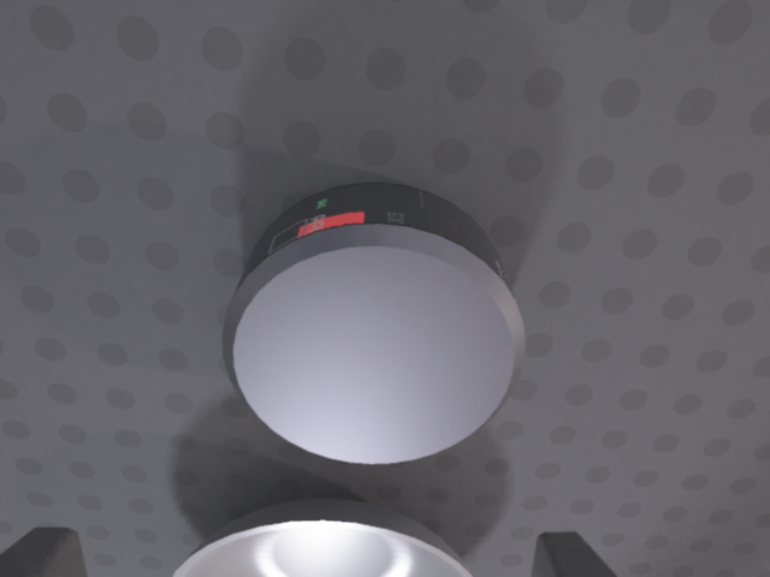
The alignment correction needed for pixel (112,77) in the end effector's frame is 6 cm to the left and 8 cm up.
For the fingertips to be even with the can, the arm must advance 5 cm.
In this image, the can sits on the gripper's right.
